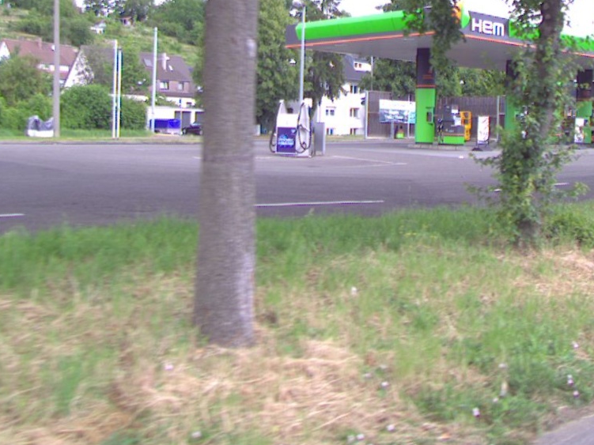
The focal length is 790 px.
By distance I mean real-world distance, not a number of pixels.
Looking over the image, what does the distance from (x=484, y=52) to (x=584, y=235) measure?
218 cm

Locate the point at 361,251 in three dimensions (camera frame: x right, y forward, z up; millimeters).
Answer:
(536, 6574, -226)

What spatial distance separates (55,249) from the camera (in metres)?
5.69

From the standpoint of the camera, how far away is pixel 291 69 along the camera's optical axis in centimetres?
7154

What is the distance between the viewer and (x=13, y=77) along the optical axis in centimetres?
6542

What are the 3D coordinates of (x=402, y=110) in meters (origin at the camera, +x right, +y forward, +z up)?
(8.19, 59.72, 8.33)

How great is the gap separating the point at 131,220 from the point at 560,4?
4378 millimetres

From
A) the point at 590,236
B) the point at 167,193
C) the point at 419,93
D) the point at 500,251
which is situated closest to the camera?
the point at 500,251

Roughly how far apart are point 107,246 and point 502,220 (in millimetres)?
3766

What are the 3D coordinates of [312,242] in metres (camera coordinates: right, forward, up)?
(0.14, 6.82, -0.16)

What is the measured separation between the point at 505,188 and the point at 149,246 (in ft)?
11.8

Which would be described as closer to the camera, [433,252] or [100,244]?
[100,244]

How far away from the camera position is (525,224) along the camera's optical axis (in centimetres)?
745

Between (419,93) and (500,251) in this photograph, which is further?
(419,93)

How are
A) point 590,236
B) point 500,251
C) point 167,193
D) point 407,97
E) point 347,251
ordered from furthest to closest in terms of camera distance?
1. point 407,97
2. point 167,193
3. point 590,236
4. point 500,251
5. point 347,251

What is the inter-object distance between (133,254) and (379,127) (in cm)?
5337

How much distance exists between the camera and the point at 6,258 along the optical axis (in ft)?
17.3

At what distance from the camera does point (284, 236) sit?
659 cm

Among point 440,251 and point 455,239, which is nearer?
point 440,251

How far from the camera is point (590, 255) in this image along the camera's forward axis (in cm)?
746

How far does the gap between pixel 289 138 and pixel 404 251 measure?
19.8 meters

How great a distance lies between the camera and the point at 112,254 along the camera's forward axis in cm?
559

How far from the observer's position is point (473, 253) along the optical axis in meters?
6.95
